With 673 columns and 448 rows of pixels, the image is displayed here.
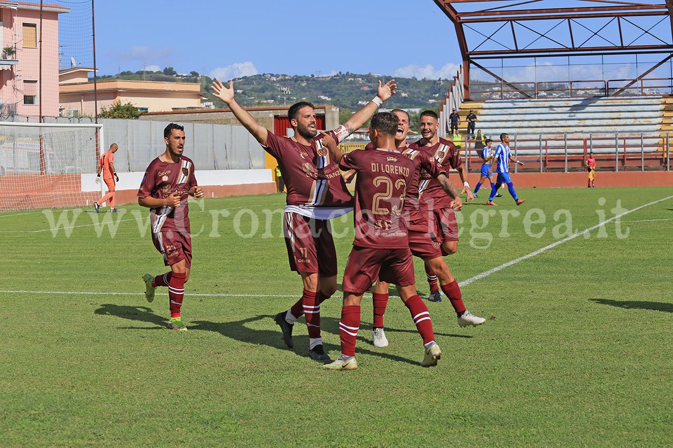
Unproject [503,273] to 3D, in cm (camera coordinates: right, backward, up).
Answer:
(228, -1102, -68)

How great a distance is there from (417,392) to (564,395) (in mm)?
926

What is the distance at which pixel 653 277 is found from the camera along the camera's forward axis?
33.9ft

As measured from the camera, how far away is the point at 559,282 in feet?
33.1

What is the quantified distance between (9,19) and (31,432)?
61.1m

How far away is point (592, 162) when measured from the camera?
37.8 meters

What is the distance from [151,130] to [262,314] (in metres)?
24.6

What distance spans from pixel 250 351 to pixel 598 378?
2.74 m

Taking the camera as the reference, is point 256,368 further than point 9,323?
No

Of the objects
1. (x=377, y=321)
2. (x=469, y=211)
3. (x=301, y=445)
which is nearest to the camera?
(x=301, y=445)

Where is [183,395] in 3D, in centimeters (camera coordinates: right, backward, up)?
(-100, -528, -112)

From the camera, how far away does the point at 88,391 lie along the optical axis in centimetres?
538

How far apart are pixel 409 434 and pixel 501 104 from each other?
153 feet

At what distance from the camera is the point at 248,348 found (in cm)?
678

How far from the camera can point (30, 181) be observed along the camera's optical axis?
2619 cm

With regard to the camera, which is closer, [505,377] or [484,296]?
[505,377]

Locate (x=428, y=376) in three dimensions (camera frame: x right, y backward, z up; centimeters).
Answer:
(65, -573, -108)

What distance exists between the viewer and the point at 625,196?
94.3 feet

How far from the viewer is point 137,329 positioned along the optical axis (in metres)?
7.64

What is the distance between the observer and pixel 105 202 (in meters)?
26.1

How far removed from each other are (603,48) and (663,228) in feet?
107

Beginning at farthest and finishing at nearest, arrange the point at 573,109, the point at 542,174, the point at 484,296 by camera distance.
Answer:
the point at 573,109 > the point at 542,174 > the point at 484,296

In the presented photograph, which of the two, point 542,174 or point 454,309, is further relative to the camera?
point 542,174
